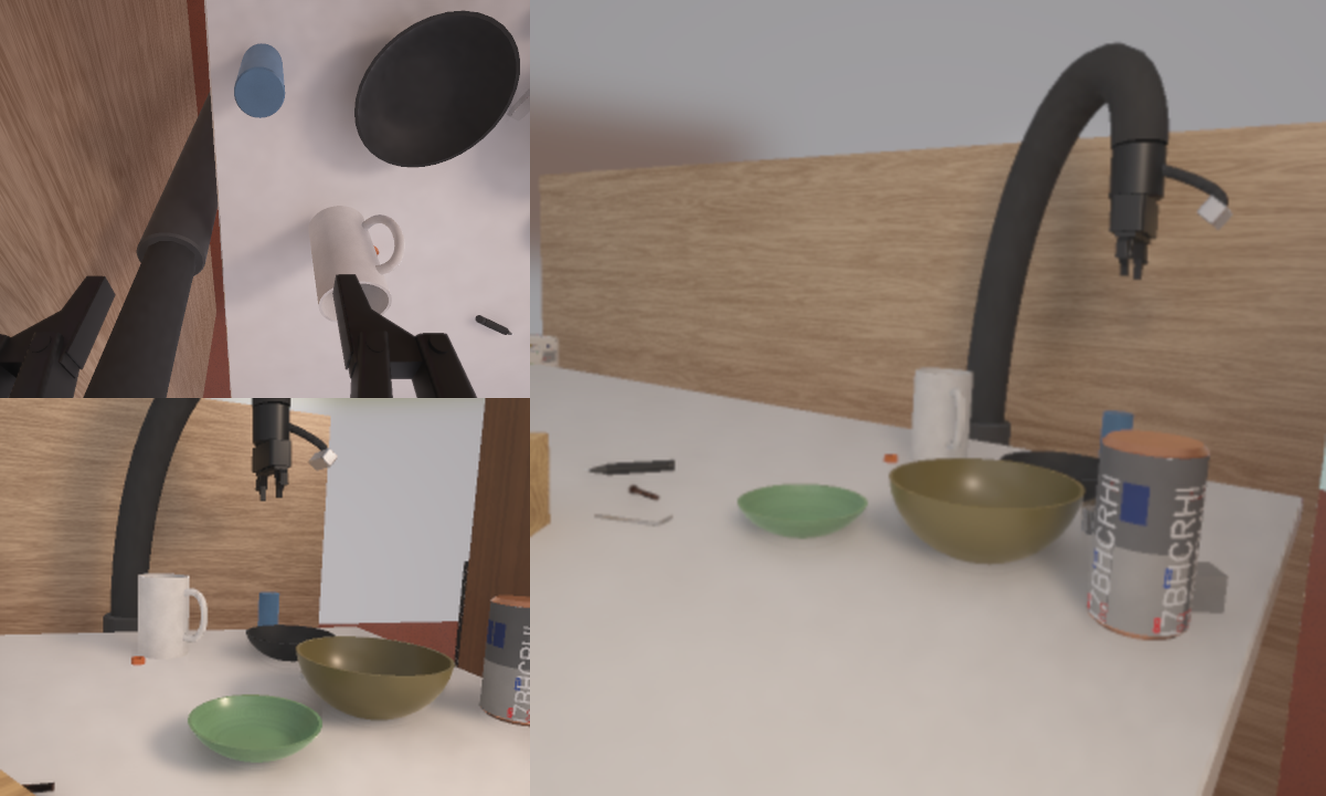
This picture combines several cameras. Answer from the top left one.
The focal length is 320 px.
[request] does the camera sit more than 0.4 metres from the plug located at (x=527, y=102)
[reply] no
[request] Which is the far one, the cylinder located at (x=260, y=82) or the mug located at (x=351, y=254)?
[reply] the mug
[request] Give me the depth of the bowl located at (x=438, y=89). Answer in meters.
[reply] 0.295 metres
